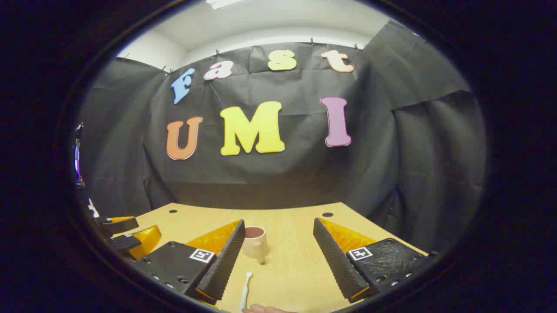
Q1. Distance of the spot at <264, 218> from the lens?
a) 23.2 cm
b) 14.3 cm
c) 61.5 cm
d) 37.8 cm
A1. c

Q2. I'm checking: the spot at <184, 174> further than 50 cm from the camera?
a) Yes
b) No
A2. a

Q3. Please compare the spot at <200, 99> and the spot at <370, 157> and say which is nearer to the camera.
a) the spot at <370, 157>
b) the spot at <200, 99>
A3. a

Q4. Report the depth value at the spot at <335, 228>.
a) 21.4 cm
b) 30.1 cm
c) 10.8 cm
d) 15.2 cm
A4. c

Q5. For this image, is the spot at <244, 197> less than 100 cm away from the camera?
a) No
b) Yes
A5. b

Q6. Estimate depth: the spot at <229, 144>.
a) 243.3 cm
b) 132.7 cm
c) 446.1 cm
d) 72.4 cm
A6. d

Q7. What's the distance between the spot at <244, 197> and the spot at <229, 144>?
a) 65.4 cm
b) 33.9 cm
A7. b

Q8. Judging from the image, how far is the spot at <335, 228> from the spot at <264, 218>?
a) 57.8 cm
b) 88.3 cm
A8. a

